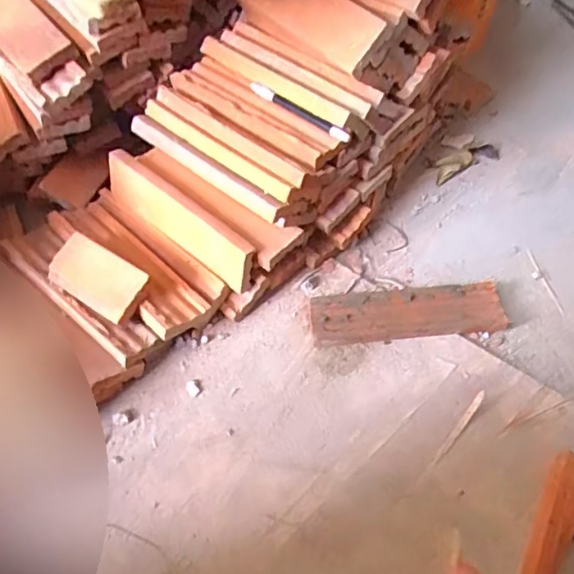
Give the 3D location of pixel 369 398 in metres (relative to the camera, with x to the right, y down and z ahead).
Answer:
(0.087, 0.118, 0.587)

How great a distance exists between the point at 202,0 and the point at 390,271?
41.1cm

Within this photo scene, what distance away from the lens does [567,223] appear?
744 millimetres

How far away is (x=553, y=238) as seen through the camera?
0.729m

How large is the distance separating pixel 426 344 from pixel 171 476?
30.3cm

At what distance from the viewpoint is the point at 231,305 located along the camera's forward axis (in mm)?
640

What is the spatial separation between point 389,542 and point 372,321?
0.753ft

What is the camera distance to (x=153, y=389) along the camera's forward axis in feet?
1.973

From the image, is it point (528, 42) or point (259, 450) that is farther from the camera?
point (528, 42)

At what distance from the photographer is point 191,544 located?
0.509m

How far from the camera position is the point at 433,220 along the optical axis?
2.464 feet

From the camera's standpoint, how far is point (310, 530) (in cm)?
51.1

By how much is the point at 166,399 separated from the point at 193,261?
155 mm

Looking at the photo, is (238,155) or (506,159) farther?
(506,159)

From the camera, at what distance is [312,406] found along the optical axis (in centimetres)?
58.4

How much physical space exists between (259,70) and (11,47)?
263 millimetres

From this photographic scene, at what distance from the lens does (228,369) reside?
0.610 metres

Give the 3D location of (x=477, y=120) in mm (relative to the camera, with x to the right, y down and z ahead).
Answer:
(301, -262, 877)

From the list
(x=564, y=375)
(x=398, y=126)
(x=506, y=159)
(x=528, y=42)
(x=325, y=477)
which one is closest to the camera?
(x=325, y=477)

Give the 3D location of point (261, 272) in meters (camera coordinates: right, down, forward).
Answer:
(-0.028, -0.016, 0.633)

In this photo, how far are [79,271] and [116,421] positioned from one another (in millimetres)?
169

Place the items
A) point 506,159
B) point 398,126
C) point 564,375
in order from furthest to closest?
point 506,159 > point 398,126 > point 564,375

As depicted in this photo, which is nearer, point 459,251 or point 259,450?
point 259,450
